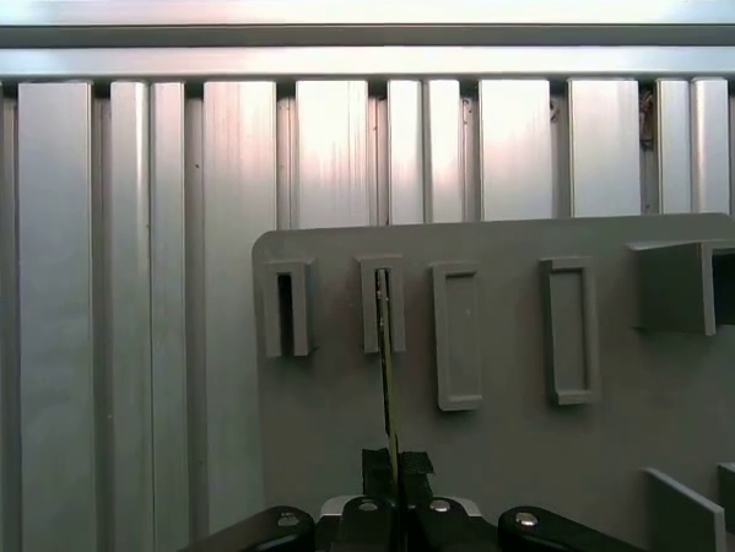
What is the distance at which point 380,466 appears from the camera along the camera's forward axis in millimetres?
150

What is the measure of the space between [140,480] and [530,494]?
0.545 feet

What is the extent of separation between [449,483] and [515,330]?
70 mm

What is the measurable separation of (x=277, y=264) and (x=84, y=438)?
11.6 centimetres

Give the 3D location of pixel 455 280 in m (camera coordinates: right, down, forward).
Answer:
(0.035, 0.002, 0.195)

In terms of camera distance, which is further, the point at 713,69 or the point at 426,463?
the point at 713,69

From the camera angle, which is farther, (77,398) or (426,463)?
(77,398)

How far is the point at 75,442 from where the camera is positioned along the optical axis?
0.667 ft

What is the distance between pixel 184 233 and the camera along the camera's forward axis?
0.21 meters

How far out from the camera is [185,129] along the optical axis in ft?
0.70

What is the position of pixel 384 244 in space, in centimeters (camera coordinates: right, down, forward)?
(0.7, -1.3, 20.3)

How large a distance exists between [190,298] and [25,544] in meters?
0.13

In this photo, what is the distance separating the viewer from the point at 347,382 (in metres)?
0.20

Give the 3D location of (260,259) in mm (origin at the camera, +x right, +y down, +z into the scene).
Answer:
(-45, -7, 204)

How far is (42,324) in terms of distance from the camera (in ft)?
0.67

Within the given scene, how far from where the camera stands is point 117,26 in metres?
0.21

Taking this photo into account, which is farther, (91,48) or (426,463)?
(91,48)

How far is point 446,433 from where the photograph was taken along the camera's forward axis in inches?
7.93

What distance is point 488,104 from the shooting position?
21.3 centimetres

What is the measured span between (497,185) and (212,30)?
0.14 metres

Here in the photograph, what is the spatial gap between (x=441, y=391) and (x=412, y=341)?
0.077 ft
